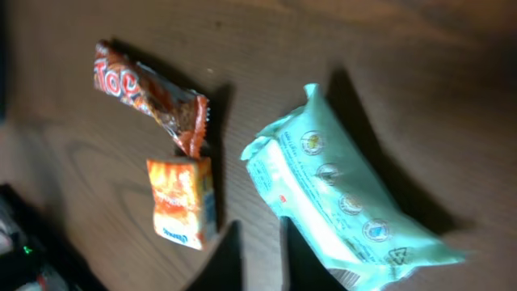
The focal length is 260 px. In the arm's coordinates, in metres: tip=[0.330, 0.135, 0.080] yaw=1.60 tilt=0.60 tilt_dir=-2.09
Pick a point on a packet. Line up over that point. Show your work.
Packet: pixel (180, 177)
Going straight down, the gripper lands at: (307, 197)
Gap right in the picture ≈ -0.106 m
Gap up in the picture ≈ -0.005 m (measured in the arm's xy plane; from this camera angle, the point appears above the landing spot)
Picture right, in the arm's axes = (cos(yaw), sin(yaw)) = (cos(1.60), sin(1.60)) = (-0.029, 1.000)
Picture up, in the arm's axes = (-sin(yaw), cos(yaw)) = (-1.000, -0.029)
Move = gap right × picture right + gap up × picture up = -0.106 × (-0.029, 1.000) + (-0.005) × (-1.000, -0.029) = (0.008, -0.106) m
New position = tip + move = (0.330, 0.135) + (0.008, -0.106) = (0.338, 0.029) m
Distance to move = √(0.008² + (-0.106)²) = 0.106 m
Lined up to begin with (within 0.02 m)? 0.106 ≥ 0.02, so no
